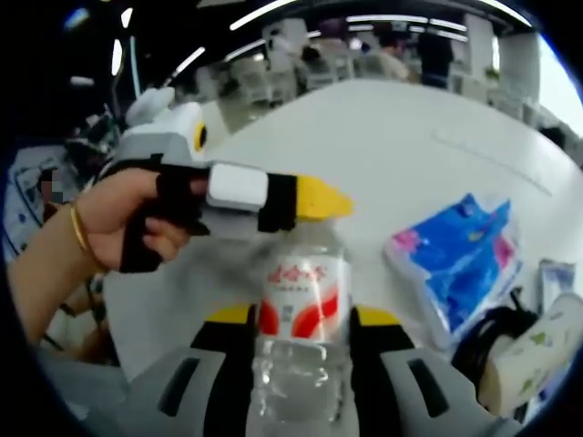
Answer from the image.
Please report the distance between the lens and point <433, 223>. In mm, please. roughly 152 mm
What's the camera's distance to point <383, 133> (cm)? roughly 29.4 cm
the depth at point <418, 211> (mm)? roughly 172 mm
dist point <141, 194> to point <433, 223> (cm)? roughly 22.7 cm
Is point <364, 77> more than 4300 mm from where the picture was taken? no
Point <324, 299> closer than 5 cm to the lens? no
